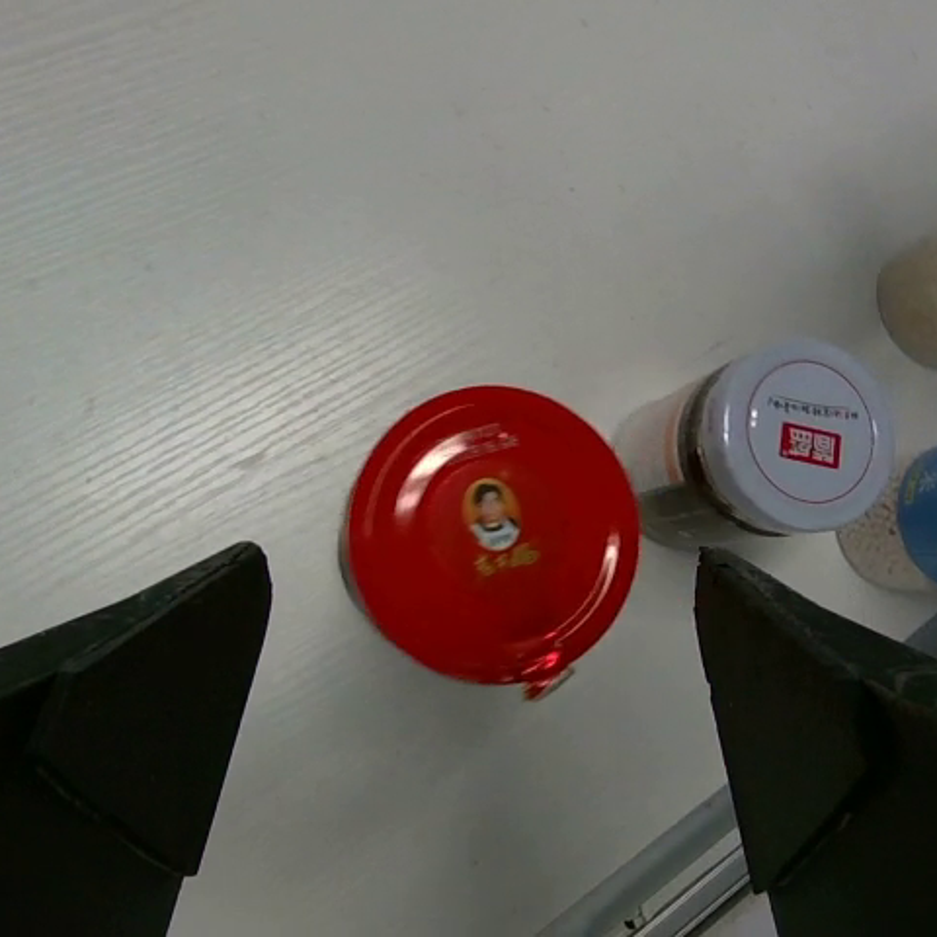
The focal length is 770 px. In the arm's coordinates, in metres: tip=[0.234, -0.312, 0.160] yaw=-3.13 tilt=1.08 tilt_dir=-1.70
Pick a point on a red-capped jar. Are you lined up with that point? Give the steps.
Red-capped jar: at (488, 545)
Spot straight below the gripper: (466, 566)
Gap right in the picture: about 0.004 m
Gap up in the picture: about 0.004 m
Picture right, in the arm's axes = (cos(yaw), sin(yaw)) = (cos(-3.13), sin(-3.13)) = (-1.000, -0.012)
Picture up, in the arm's axes = (-sin(yaw), cos(yaw)) = (0.012, -1.000)
Move = gap right * picture right + gap up * picture up = 0.004 * (-1.000, -0.012) + 0.004 * (0.012, -1.000) = (-0.004, -0.004) m
Target = tip + move = (0.234, -0.312) + (-0.004, -0.004) = (0.230, -0.316) m
Length of the move = sqrt((-0.004)^2 + (-0.004)^2) = 0.006 m
Lined up (within 0.02 m)? 0.006 < 0.02, so yes
